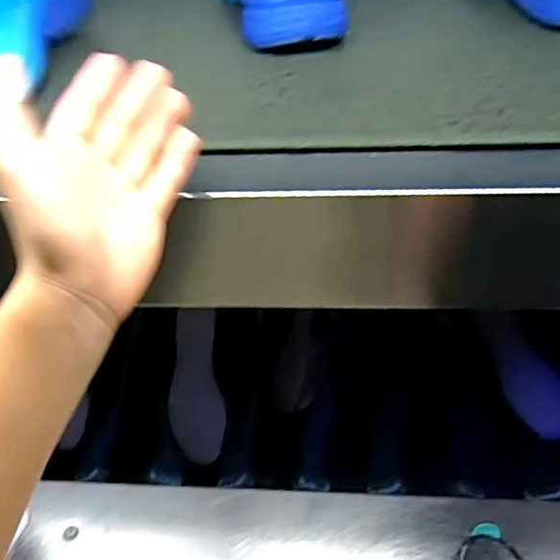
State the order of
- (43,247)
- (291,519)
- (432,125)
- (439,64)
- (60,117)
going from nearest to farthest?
1. (43,247)
2. (60,117)
3. (432,125)
4. (439,64)
5. (291,519)

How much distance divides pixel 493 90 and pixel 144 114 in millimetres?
254

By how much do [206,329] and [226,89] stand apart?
14.70 inches

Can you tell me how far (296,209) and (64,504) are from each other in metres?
0.505

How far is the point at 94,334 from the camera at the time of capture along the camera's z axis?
25.3cm

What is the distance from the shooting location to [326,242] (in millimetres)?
851

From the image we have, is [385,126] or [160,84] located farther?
[385,126]

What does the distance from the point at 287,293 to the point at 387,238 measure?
0.161 metres

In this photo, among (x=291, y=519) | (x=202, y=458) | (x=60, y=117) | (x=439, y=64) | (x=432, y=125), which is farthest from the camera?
(x=202, y=458)

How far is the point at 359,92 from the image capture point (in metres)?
0.436

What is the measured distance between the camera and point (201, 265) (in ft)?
2.731

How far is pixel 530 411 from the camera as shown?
2.359 feet

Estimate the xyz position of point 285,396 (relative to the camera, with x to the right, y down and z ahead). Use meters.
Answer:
(0.004, 0.151, 0.711)

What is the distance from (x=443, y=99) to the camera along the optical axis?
1.394ft

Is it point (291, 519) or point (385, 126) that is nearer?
point (385, 126)

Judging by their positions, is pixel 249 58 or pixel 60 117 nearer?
pixel 60 117

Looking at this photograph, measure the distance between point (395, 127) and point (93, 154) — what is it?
0.203m

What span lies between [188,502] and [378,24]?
0.500 m

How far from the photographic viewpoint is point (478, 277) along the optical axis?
807 mm

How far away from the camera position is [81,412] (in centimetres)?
71.0

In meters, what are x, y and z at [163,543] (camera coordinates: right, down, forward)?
(-0.129, 0.290, 0.577)

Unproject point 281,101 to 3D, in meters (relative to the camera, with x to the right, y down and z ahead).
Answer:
(-0.002, -0.123, 0.430)

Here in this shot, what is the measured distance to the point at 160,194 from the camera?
12.06 inches
